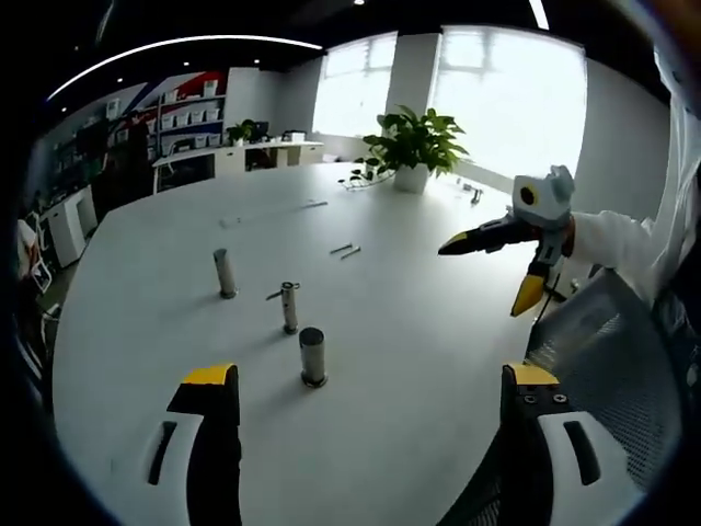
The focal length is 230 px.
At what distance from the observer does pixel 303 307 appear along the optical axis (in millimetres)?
281

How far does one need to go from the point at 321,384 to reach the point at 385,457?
0.090 m

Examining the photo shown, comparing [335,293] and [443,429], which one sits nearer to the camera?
[443,429]

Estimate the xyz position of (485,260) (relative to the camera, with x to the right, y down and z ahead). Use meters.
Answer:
(0.267, -0.016, 0.466)

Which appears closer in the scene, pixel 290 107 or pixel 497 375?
pixel 497 375

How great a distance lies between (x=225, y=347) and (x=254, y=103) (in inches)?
216.88

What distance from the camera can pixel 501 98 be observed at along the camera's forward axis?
63.78 inches

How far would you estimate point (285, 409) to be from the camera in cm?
16.7

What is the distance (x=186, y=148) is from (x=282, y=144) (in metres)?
2.457

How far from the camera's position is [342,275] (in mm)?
348

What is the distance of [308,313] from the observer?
0.893 ft

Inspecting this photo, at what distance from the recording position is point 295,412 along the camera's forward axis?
6.57 inches

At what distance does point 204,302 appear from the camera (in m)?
0.250

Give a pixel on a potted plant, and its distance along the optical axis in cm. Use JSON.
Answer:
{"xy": [416, 143], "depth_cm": 77.1}

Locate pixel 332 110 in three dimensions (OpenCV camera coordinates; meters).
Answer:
(-0.561, -2.670, 3.264)

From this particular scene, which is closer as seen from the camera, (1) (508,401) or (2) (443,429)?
(1) (508,401)

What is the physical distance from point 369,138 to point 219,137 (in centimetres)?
459.6

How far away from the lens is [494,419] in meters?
0.172
